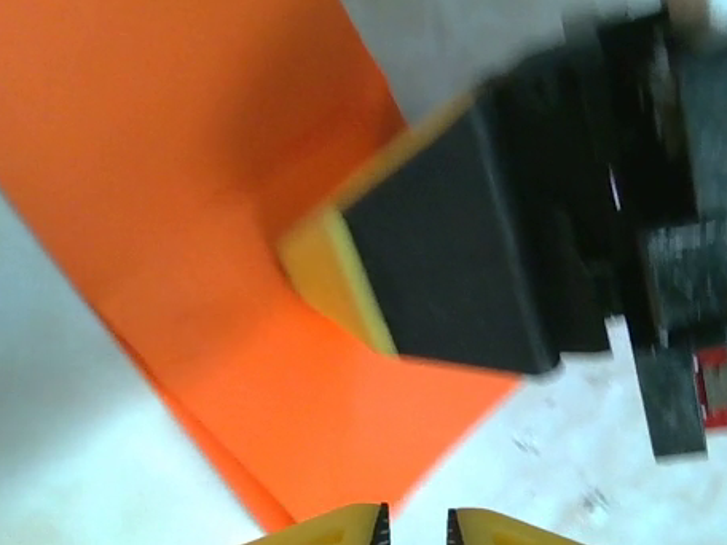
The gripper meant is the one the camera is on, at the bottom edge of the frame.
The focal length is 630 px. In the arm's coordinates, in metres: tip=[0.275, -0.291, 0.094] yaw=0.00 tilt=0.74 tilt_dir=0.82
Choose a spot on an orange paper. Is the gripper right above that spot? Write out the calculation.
Orange paper: at (161, 83)
Spot straight below the gripper: (259, 458)
Offset right in the image: about -0.027 m
Offset up in the image: about 0.091 m
Image right, in the arm's axes = (cos(yaw), sin(yaw)) = (cos(0.00), sin(0.00)) = (1.000, 0.000)
Image up, in the arm's axes = (-sin(yaw), cos(yaw)) = (0.000, 1.000)
Move = offset right * image right + offset up * image up = -0.027 * (1.000, 0.000) + 0.091 * (0.000, 1.000) = (-0.027, 0.091) m
Target = tip + move = (0.275, -0.291) + (-0.027, 0.091) = (0.248, -0.200) m
Length of the move = sqrt((-0.027)^2 + 0.091^2) = 0.095 m
Lined up (within 0.02 m)? 0.095 >= 0.02, so no
